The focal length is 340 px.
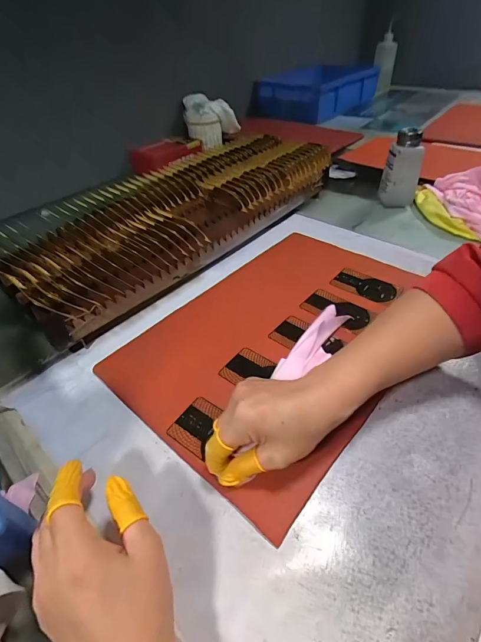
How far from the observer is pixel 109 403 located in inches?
13.77

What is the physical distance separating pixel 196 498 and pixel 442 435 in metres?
0.226

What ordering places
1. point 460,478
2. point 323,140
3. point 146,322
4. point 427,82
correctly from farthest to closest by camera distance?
point 427,82
point 323,140
point 146,322
point 460,478

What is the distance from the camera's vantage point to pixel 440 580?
0.748ft

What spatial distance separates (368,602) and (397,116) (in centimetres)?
126.4

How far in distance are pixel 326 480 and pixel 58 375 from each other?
0.304 meters

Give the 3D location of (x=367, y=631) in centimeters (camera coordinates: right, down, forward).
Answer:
(8.0, 19.5, 21.1)

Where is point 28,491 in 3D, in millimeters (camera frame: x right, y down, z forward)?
(-180, 145, 285)

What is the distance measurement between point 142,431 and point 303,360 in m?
0.175

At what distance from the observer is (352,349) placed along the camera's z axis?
0.974 ft

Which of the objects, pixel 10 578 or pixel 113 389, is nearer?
pixel 10 578

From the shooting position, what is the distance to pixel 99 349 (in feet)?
1.322

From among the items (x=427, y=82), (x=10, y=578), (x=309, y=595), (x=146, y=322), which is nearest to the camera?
(x=10, y=578)

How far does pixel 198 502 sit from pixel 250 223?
1.383 ft

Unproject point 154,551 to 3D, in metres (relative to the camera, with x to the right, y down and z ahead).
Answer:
(-0.052, 0.139, 0.202)

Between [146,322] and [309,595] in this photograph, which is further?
[146,322]

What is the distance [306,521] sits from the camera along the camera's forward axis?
10.16 inches

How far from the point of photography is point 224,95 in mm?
1452

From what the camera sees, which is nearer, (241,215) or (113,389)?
(113,389)

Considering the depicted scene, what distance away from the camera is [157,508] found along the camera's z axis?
268 millimetres

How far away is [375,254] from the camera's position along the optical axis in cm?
57.2

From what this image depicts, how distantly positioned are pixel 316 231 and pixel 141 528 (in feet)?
1.763

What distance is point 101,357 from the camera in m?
0.392
